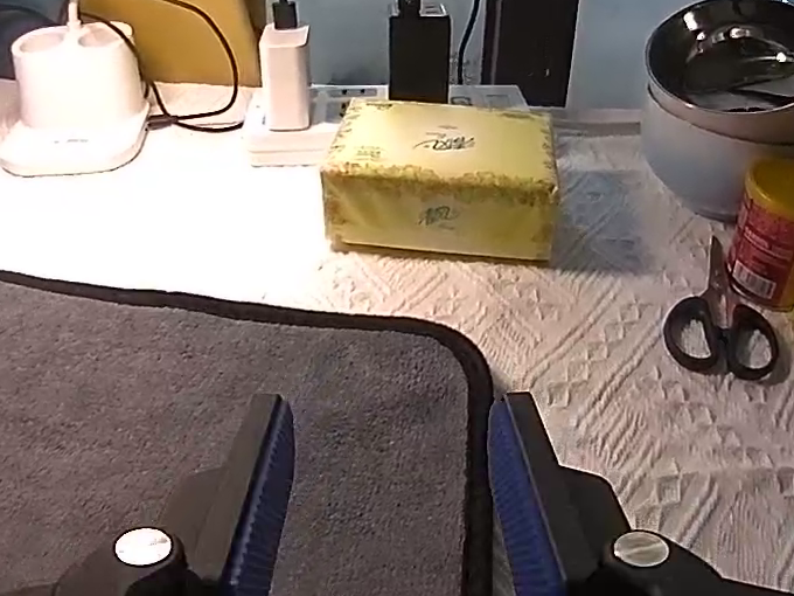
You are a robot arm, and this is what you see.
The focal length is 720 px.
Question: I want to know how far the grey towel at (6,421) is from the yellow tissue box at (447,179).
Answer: 23.5 centimetres

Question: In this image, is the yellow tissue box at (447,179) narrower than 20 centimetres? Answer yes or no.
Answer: yes

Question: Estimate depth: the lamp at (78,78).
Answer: 45.7 centimetres

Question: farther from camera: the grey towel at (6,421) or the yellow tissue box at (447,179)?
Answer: the yellow tissue box

